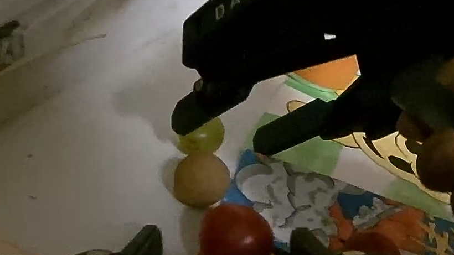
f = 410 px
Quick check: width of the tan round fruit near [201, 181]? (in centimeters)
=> Looks like 2.6 cm.
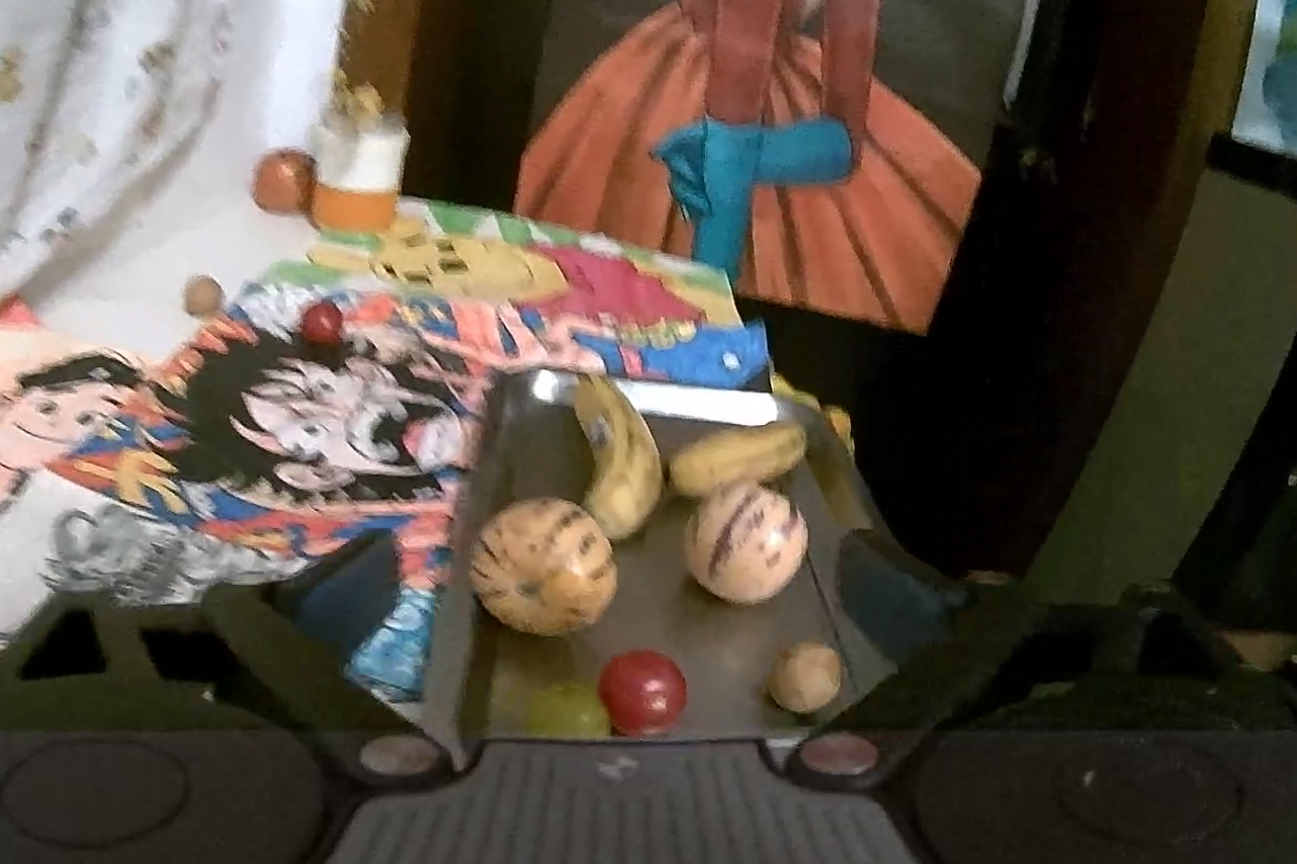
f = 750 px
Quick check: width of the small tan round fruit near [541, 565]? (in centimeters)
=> Looks like 5.2 cm.
